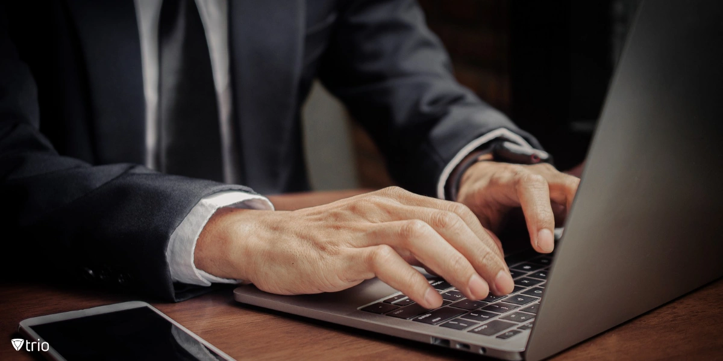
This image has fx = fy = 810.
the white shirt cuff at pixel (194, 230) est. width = 3.5 in
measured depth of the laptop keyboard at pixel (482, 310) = 21.5 in
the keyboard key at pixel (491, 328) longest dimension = 1.2 in
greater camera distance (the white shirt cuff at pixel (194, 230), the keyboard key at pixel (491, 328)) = the white shirt cuff
